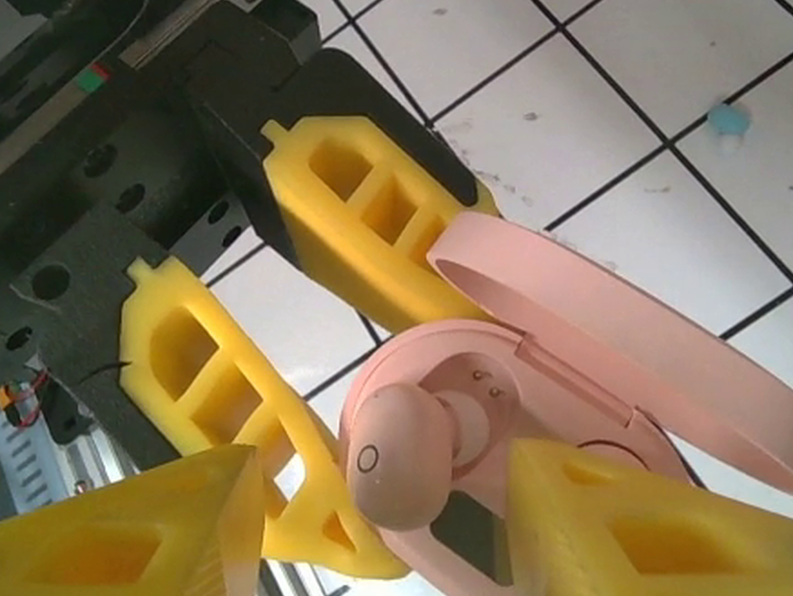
Input: Viewing this photo upside down, on which side of the pink earbud at pixel [411, 435] does the lid appear: right or left?
a. right
b. left
Output: b
Input: In this photo, which edge of the pink earbud at pixel [411, 435] faces toward the lid: left or right?
a. right
b. left
Output: a
